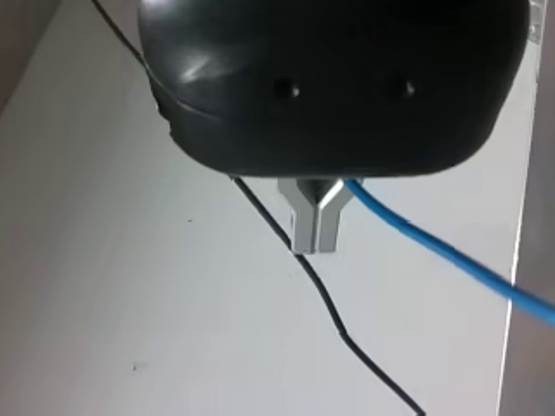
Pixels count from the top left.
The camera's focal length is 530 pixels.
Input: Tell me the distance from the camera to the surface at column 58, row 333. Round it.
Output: Around 76 centimeters.
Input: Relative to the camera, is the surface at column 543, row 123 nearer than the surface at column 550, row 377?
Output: No.
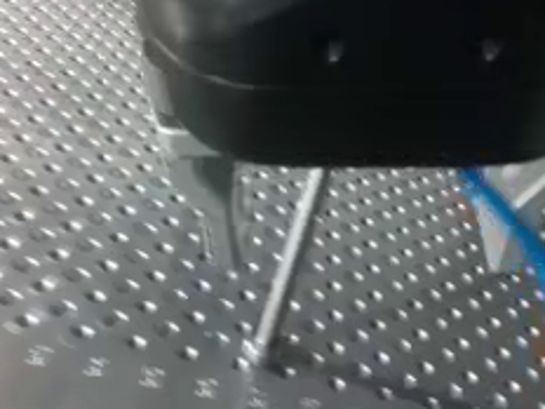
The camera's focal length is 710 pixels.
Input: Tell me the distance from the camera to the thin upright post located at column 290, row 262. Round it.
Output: Around 26 centimeters.
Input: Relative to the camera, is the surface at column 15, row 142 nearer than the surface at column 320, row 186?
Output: No.
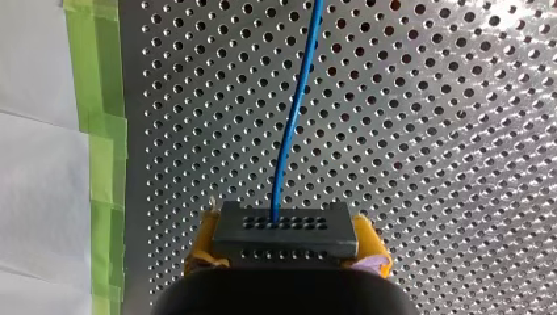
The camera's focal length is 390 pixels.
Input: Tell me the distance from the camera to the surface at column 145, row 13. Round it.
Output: Around 35 centimeters.
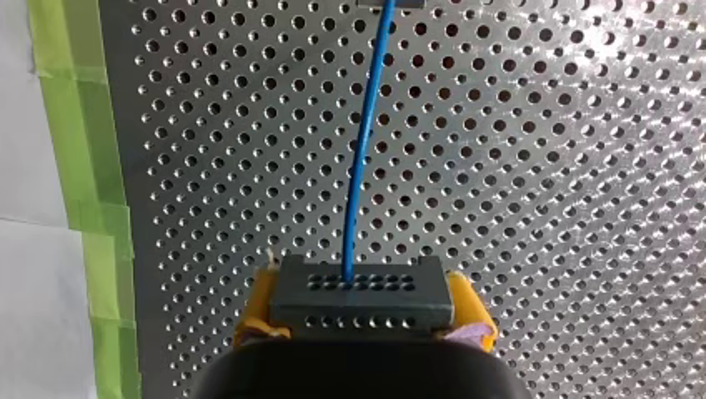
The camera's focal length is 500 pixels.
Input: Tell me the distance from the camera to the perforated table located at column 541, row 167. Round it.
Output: Around 36 centimeters.
